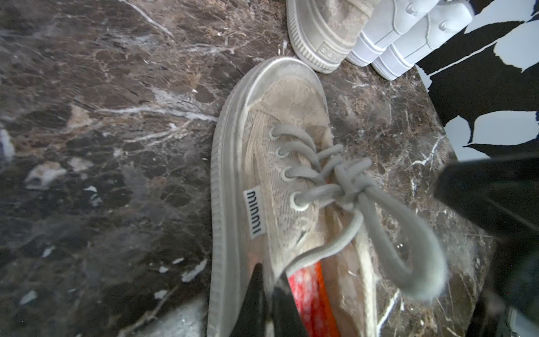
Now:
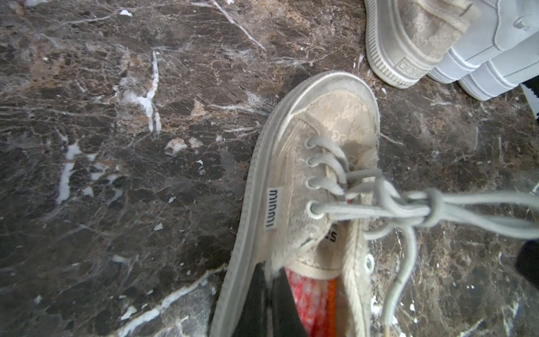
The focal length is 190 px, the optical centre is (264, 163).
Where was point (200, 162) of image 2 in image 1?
[92, 188]
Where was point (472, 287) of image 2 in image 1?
[401, 246]
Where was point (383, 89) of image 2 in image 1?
hidden
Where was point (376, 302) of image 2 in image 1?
hidden
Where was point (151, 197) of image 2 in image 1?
[8, 257]
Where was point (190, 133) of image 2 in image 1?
[70, 152]
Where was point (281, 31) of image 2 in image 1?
[190, 13]
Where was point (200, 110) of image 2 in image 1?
[83, 118]
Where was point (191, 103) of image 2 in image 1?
[66, 110]
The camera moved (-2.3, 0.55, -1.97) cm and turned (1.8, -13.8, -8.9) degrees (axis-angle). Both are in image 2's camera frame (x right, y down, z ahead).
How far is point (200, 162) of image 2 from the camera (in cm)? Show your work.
In image 1: (92, 188)
Lens distortion: small
Without the rotation = (92, 188) rotated by (-1.8, 13.8, 8.9) degrees = (159, 170)
Shift in x = 159 - 200 = -41 px
Pixels from centre = 159 - 264 = -105 px
Depth = (focal length * move right - pixels from centre * move ahead) / shift = (190 * (-2.3) - (-105) * (-1.97)) / (-41) = (-437 - 206.85) / (-41) = -643.85 / (-41) = 15.7 cm
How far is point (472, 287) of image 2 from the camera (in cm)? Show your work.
In image 1: (401, 246)
Lens distortion: small, but non-square pixels can throw off triangulation
Estimated depth ~ 21.3 cm
